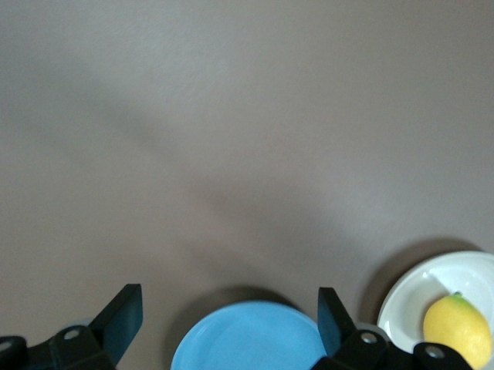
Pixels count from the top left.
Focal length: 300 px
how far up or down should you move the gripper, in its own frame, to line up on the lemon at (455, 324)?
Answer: It's 4.2 in down in the gripper's frame.
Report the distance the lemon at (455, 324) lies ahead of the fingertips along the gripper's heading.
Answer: Still 6.5 in.
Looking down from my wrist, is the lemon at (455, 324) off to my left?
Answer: no
